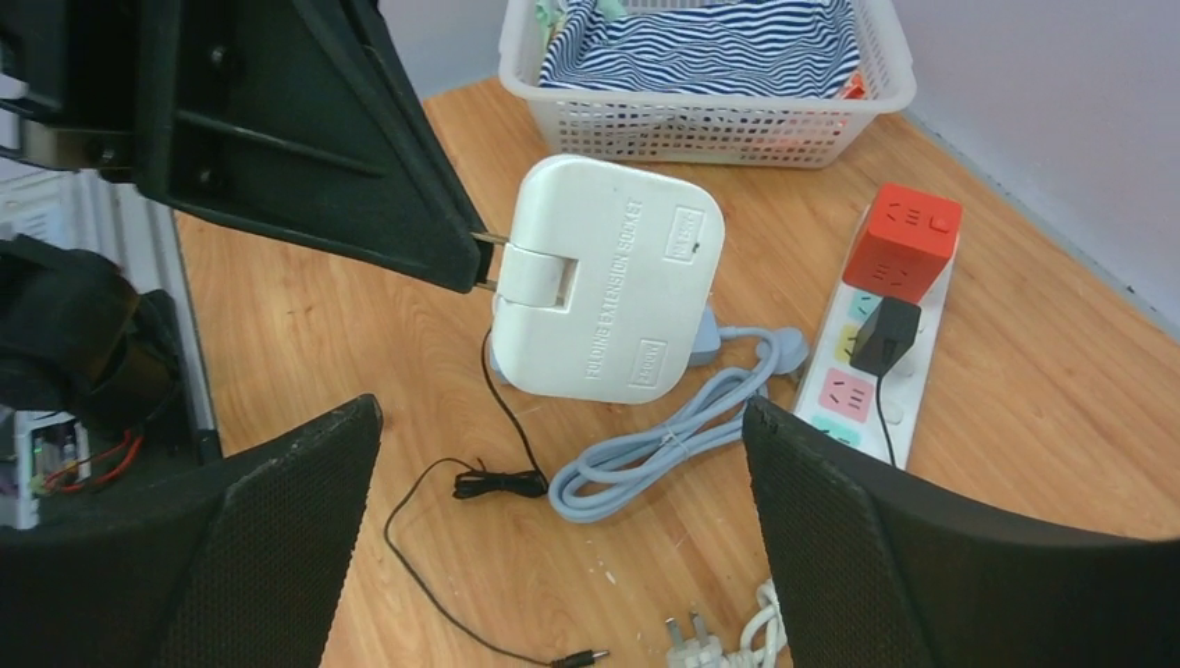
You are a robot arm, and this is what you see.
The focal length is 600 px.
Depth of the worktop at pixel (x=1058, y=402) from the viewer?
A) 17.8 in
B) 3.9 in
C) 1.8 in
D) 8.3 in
A)
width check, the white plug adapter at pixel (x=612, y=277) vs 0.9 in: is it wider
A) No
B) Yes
B)
